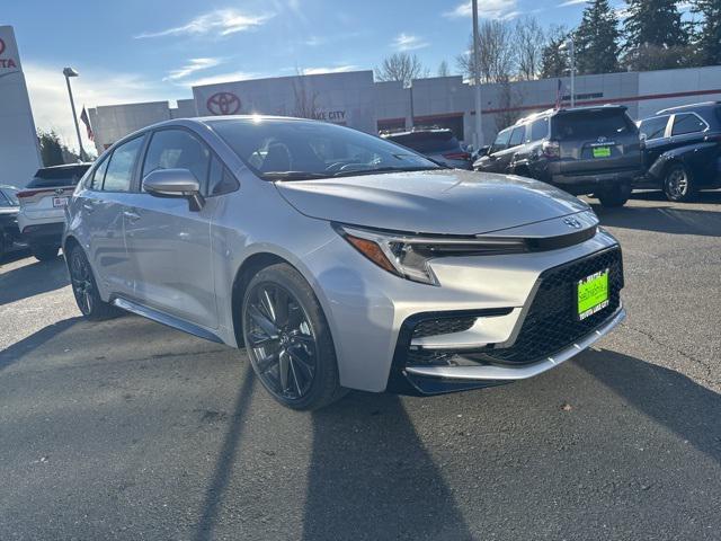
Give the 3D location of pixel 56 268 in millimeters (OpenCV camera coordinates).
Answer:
(-4916, -27, 8828)

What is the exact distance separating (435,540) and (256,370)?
153 centimetres

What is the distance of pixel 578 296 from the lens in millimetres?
2645

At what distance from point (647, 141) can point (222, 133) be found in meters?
9.47

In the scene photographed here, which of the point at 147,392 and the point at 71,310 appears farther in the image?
the point at 71,310

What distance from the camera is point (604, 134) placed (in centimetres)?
870

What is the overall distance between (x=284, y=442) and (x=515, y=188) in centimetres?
180

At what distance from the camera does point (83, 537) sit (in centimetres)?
214

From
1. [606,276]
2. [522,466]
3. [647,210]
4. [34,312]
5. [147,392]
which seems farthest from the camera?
[647,210]

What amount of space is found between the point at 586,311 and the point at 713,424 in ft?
2.54

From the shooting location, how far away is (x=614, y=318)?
303 cm

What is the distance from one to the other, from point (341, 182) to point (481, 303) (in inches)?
43.9

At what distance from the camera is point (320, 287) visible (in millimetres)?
2584

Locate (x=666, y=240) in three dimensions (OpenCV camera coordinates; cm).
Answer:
(375, -37, 669)

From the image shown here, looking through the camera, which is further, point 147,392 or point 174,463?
point 147,392

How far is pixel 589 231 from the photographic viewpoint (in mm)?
2822

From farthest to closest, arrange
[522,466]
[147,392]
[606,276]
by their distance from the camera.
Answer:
1. [147,392]
2. [606,276]
3. [522,466]

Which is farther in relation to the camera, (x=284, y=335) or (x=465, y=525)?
(x=284, y=335)

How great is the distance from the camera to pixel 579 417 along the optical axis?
276cm

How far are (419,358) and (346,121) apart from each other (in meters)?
29.2

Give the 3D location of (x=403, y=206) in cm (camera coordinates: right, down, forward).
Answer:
(20, -30, 257)

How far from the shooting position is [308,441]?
273cm

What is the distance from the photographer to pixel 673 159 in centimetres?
948
